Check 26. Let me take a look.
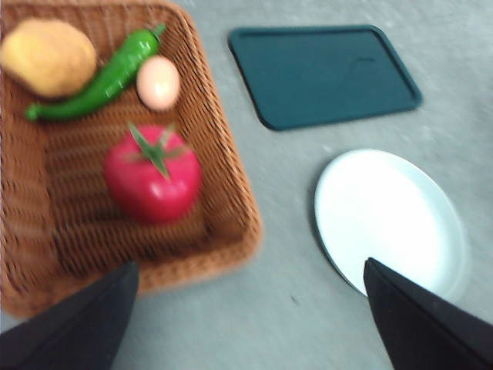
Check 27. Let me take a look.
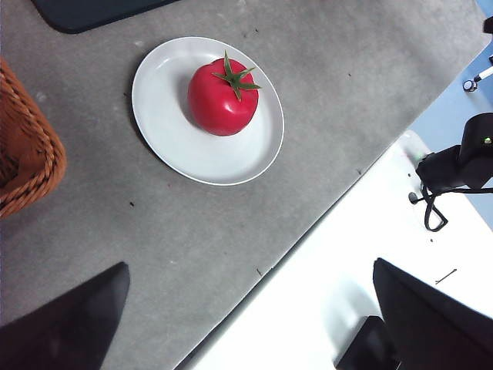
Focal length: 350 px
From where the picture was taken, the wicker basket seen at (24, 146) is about 29.4 cm away.
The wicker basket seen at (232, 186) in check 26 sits 31.6 cm from the camera.
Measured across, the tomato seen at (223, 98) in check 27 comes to 7.6 cm.
